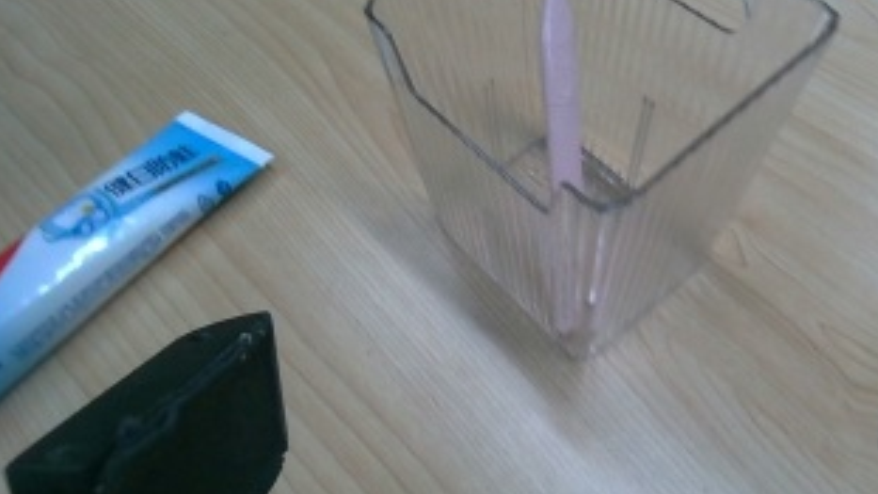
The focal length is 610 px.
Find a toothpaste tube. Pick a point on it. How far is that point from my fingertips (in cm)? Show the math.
Where the fingertips would meet: pixel (575, 343), depth ≈ 11.2 cm
Toothpaste tube: pixel (1, 317), depth ≈ 23.0 cm
Ahead = object depth − fingertip depth = 23.0 − 11.2 = 11.8 cm
Right of the fingertips ≈ -20.8 cm
Down from the fingertips ≈ -0.1 cm
Distance = √(ahead² + right² + down²) = √(11.8² + (-20.8)² + (-0.1)²) = 23.9 cm
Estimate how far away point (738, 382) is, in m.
0.23
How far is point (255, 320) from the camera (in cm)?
8.0
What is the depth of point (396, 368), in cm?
24.2
